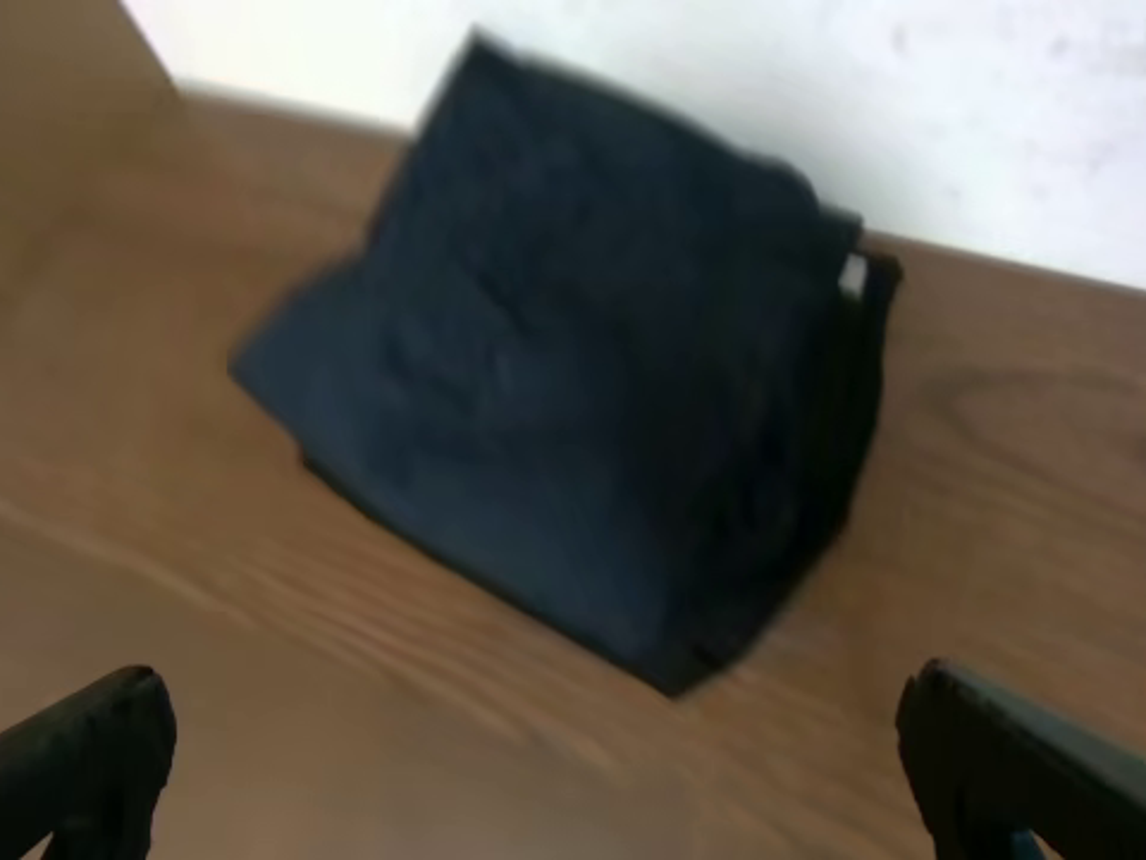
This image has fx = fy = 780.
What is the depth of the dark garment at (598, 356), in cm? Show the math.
Real size ≈ 29.0 cm
Endpoints: (387, 196), (831, 532)
Apparent size = √((831 − 387)² + (532 − 196)²) = 557 px
Distance = focal length × real size ÷ apparent size = 780 × 29.0 ÷ 557 = 40.6 cm
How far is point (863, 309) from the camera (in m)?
0.410
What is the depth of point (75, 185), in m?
0.568
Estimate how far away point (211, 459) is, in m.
0.472
